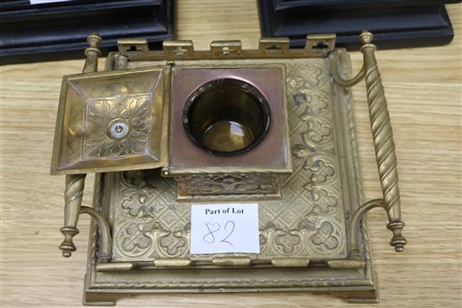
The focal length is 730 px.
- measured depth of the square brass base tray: 0.546 m
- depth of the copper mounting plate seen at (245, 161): 0.504 m
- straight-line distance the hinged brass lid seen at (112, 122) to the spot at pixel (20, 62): 0.173 m
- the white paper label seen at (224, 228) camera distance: 0.547 m
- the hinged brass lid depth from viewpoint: 0.537 m
